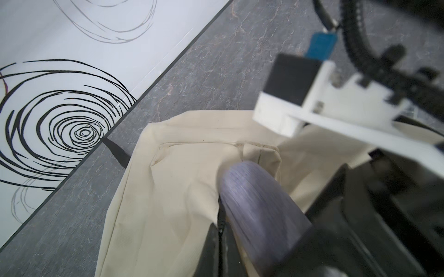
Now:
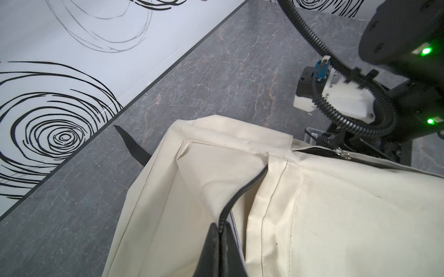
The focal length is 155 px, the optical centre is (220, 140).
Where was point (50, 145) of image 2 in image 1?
[72, 140]
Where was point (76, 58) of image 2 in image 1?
[85, 52]
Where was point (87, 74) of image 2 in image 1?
[98, 68]
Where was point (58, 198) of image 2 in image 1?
[83, 191]
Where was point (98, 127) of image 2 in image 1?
[115, 122]
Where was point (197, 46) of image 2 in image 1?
[208, 28]
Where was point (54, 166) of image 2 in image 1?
[78, 160]
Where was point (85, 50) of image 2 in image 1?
[93, 43]
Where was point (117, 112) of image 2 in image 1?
[131, 106]
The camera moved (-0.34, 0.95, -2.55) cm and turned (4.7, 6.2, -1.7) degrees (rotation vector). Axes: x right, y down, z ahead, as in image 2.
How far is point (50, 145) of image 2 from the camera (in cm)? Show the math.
Same point in image 1: (72, 140)
Lens distortion: small
With the camera's turn undone = (72, 140) rotated by (-4.7, -6.2, 1.7) degrees = (36, 148)
Parallax in x = 36 - 50 = -14 px
Pixels from centre = 36 - 220 = -184 px
Depth = (focal length · move right - pixels from centre · move ahead) / parallax = (155 · (-0.34) - (-184) · (-2.55)) / (-14) = (-52.7 - 469.2) / (-14) = -521.9 / (-14) = 37.3 cm
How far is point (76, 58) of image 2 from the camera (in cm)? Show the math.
Same point in image 1: (85, 52)
Lens distortion: small, but non-square pixels can throw off triangulation
Depth ≈ 33.5 cm
